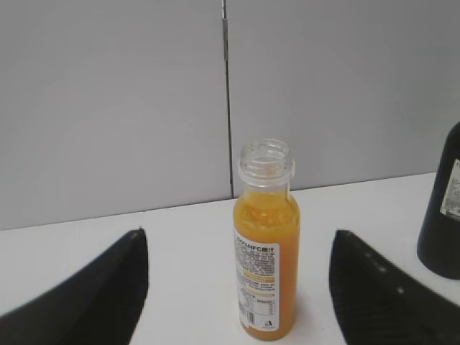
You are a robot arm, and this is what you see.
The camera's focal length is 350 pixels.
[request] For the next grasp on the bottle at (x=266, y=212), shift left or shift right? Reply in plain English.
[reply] The bottle at (x=266, y=212)? right.
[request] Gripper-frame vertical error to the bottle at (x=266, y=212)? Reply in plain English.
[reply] It's 5.2 cm down in the gripper's frame.
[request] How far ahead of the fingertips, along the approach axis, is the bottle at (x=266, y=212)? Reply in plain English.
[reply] 12.1 cm in the pointing direction.
